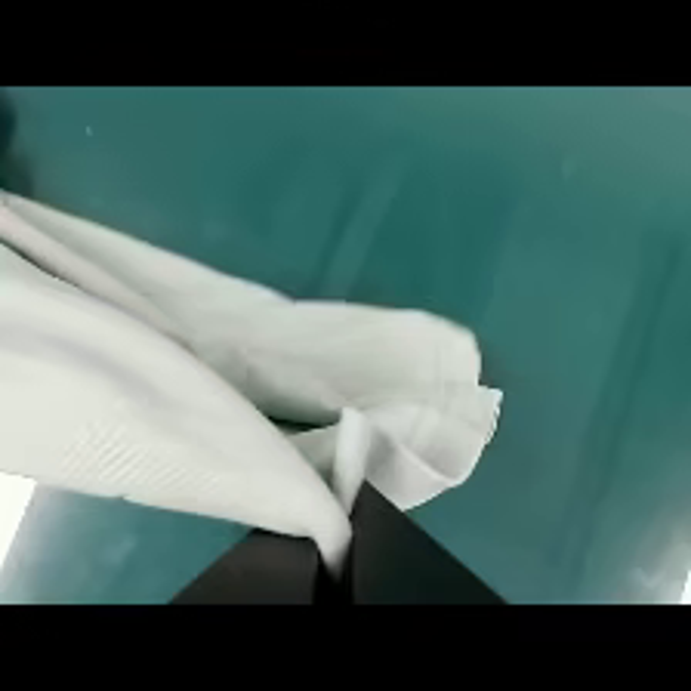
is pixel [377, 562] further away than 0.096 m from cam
Yes
